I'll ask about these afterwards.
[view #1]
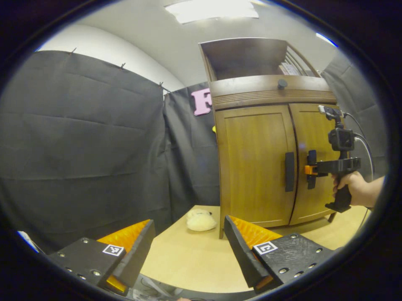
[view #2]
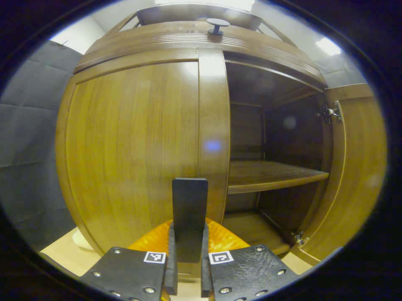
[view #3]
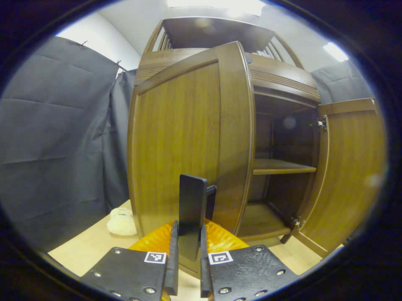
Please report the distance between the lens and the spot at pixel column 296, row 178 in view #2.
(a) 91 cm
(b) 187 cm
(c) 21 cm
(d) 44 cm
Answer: c
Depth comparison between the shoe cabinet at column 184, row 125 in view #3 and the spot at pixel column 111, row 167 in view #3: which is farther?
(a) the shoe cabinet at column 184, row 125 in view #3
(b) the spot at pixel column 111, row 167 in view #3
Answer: b
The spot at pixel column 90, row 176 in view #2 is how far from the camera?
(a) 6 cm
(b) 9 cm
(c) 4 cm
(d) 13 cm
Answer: d
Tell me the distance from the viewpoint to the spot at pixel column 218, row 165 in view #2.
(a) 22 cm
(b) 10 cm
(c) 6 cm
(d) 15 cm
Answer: d
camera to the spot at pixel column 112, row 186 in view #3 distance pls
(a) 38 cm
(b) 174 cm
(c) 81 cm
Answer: c
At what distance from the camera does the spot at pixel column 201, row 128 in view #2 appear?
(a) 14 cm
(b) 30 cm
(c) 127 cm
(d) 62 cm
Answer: a
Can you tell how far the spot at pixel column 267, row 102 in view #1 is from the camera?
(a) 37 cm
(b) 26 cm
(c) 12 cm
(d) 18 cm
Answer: a
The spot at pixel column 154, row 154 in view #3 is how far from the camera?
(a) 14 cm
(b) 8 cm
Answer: a
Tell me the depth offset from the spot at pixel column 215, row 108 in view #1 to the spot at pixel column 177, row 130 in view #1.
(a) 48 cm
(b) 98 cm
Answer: b
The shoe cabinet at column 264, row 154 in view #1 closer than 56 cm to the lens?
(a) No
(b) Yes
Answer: b
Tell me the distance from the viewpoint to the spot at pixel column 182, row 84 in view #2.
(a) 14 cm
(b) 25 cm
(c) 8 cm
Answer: a
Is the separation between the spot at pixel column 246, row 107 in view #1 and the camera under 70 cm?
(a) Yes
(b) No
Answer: a
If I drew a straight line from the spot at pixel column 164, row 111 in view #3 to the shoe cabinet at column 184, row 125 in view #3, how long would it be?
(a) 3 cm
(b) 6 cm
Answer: a
